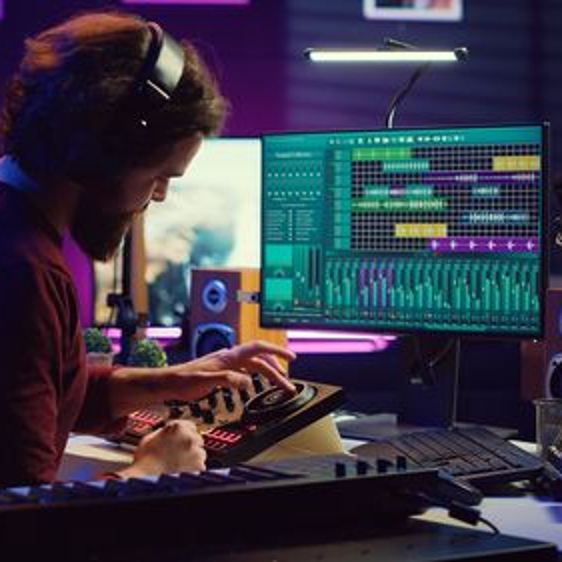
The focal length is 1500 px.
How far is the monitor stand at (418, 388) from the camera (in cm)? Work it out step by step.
Edges: (340, 421), (458, 421)
Physical size ≈ 21.5 cm
Apparent size = 458 - 340 = 118 px
Depth = focal length · physical size / apparent size = 1500 · 21.5 / 118 = 273.3 cm
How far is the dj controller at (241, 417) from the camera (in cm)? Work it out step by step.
Edges: (134, 446), (340, 386)
Physical size ≈ 33.8 cm
Apparent size = √((340 - 134)² + (446 - 386)²) = 215 px
Depth = focal length · physical size / apparent size = 1500 · 33.8 / 215 = 235.8 cm
